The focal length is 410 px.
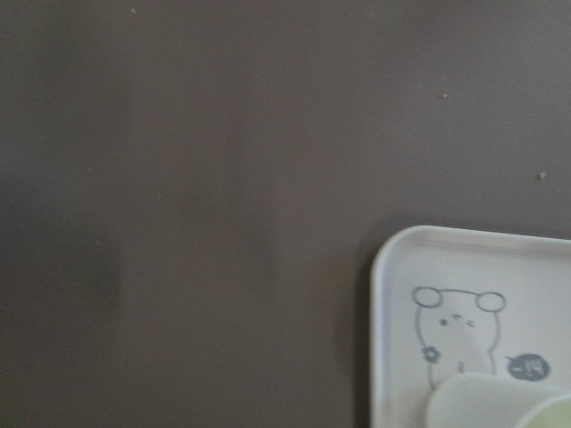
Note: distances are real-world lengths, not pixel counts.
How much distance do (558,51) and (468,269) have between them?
173 millimetres

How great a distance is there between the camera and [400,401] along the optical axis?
9.57 inches

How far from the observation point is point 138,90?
9.88 inches

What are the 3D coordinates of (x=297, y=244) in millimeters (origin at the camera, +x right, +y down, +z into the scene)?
(7, 17, 250)

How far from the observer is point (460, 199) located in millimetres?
268

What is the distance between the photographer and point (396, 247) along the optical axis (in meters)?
0.25

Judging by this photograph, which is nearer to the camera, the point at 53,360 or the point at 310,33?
the point at 53,360

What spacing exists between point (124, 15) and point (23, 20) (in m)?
0.06

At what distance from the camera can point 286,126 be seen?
26.0 centimetres

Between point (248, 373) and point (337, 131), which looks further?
point (337, 131)

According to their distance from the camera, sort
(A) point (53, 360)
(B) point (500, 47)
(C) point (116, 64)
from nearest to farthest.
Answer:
(A) point (53, 360)
(C) point (116, 64)
(B) point (500, 47)

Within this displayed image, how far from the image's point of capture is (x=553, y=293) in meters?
0.27

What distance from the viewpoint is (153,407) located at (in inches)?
8.95

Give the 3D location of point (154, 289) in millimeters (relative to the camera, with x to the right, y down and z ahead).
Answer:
(-75, 41, 236)

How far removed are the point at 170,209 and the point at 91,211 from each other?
0.145 ft

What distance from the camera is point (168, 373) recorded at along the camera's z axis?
231mm

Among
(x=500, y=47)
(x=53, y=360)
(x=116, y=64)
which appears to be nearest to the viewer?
(x=53, y=360)

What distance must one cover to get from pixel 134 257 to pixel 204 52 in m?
0.13

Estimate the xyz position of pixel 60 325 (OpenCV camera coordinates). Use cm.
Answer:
(-12.4, 6.0, 22.7)

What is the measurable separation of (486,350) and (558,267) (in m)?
0.07

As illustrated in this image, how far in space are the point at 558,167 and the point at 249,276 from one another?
0.721 ft

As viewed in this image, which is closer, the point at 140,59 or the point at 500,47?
the point at 140,59

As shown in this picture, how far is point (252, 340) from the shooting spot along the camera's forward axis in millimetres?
239
